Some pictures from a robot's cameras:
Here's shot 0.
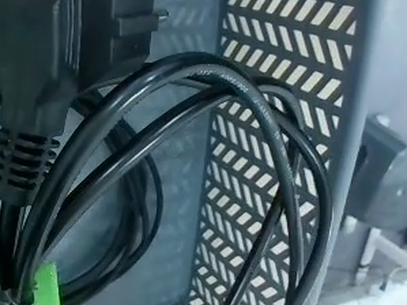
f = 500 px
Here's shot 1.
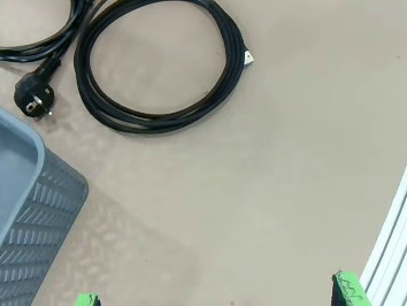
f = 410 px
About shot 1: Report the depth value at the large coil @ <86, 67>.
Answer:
400 mm.
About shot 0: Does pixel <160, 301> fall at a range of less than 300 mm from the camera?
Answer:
No.
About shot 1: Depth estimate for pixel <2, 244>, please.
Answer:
252 mm.
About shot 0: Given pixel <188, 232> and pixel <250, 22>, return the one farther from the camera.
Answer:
Pixel <188, 232>.
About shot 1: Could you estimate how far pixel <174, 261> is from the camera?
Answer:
363 mm.
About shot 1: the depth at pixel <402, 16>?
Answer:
411 mm.
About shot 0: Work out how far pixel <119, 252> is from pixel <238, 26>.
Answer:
169 mm.
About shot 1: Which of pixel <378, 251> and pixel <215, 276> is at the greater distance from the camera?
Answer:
Pixel <378, 251>.
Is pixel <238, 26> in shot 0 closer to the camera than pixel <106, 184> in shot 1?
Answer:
Yes.
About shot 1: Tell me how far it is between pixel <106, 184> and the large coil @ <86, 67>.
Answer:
120 mm.
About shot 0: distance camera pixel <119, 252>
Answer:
330 mm.
